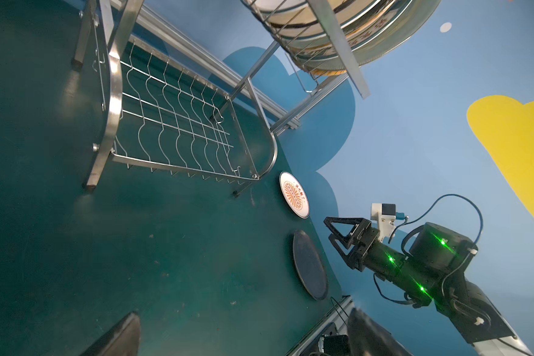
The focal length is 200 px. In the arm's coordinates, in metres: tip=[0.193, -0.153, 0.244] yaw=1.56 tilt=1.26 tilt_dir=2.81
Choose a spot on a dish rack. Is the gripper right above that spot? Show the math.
Dish rack: at (178, 134)
Spot straight below the gripper: (98, 344)
Offset right in the image ≈ 0.013 m
Offset up in the image ≈ 0.351 m
Image right, in the arm's axes = (cos(yaw), sin(yaw)) = (cos(1.56), sin(1.56)) = (0.011, 1.000)
Image up, in the arm's axes = (-sin(yaw), cos(yaw)) = (-1.000, 0.011)
Move = offset right · image right + offset up · image up = 0.013 · (0.011, 1.000) + 0.351 · (-1.000, 0.011) = (-0.351, 0.017) m
Target = tip + move = (0.193, -0.153) + (-0.351, 0.017) = (-0.158, -0.136) m
Distance to move = √((-0.351)² + 0.017²) = 0.351 m
Lined up (within 0.02 m)? 0.351 ≥ 0.02, so no
